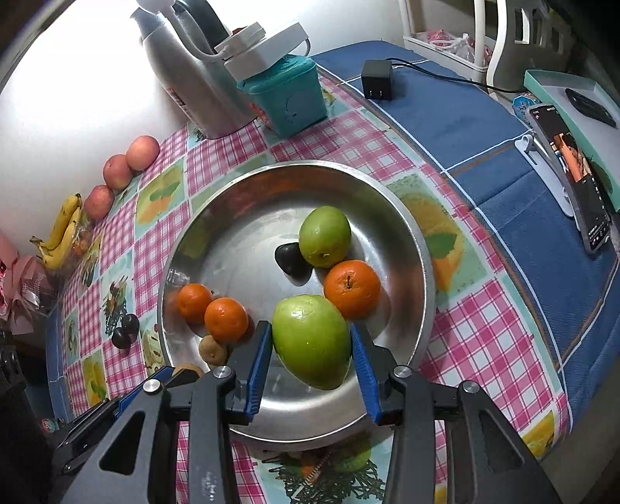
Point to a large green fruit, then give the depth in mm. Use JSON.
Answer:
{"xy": [312, 341], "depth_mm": 102}

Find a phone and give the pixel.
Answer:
(574,178)

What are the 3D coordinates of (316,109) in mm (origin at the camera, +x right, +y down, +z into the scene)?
(9, -185, 236)

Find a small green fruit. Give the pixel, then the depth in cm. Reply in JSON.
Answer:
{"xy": [324, 237], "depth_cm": 15.8}

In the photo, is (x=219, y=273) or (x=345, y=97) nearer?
(x=219, y=273)

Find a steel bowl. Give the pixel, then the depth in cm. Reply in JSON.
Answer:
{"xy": [233, 202], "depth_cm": 21.5}

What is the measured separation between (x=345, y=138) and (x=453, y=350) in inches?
8.94

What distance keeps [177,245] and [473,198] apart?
0.280 m

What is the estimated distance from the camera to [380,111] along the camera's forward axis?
233mm

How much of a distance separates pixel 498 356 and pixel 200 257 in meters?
0.275

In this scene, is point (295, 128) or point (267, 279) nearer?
point (267, 279)

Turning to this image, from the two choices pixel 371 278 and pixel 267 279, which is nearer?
pixel 371 278

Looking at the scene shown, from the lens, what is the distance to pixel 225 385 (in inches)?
2.81

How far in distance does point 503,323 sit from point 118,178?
24.04 inches

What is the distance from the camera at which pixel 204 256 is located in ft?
0.723

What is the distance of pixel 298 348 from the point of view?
0.337 feet

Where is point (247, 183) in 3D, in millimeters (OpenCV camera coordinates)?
(-58, -78, 208)

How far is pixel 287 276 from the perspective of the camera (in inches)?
7.77

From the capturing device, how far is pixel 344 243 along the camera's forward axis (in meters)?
0.161

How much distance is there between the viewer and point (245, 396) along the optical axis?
0.227 feet

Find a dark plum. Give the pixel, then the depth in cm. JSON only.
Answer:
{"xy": [291, 259], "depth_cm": 18.0}

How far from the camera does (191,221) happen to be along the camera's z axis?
20.9cm
